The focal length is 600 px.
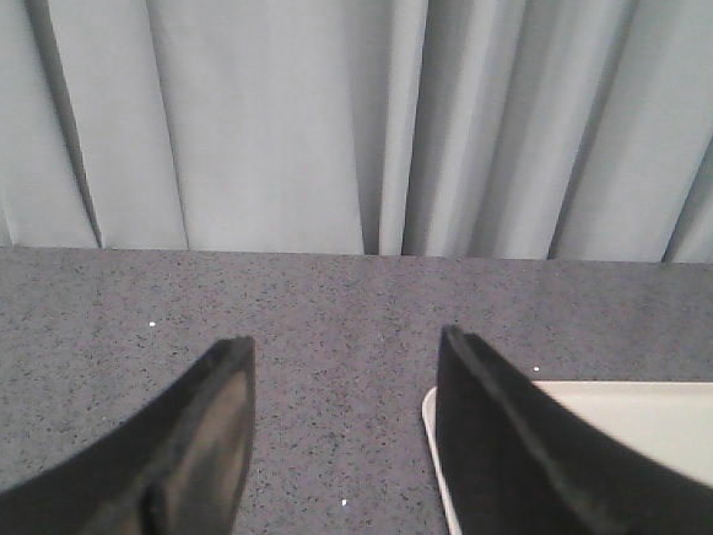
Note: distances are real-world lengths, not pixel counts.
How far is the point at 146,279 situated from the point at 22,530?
561 millimetres

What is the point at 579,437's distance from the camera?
3.19 inches

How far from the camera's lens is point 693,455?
1.545 ft

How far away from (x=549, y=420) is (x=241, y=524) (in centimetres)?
35.7

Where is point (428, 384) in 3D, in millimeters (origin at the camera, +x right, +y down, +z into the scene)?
(61, 98, 514)

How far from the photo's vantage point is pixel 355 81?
1.868 feet

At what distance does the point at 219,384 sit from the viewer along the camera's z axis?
0.317ft

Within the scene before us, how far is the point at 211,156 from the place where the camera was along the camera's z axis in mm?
598

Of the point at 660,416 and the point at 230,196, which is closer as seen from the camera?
the point at 660,416

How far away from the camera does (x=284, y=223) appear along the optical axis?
63.7 cm

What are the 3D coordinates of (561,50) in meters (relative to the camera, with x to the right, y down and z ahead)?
(0.197, -0.209, 0.575)

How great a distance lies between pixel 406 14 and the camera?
1.728ft

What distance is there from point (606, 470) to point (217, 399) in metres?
0.055

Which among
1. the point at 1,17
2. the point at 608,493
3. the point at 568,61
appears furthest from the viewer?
the point at 568,61

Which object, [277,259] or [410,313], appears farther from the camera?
[277,259]

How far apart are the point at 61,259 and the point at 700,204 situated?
69.0 cm

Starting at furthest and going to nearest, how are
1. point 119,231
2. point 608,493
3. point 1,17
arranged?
point 119,231 > point 1,17 > point 608,493

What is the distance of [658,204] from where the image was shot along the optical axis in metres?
0.669

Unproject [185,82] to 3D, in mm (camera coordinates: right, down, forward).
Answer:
(-161, -174, 558)

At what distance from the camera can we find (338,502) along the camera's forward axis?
0.416 meters

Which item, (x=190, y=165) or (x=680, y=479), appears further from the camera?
(x=190, y=165)

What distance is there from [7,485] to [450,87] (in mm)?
495

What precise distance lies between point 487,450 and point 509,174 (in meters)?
0.603
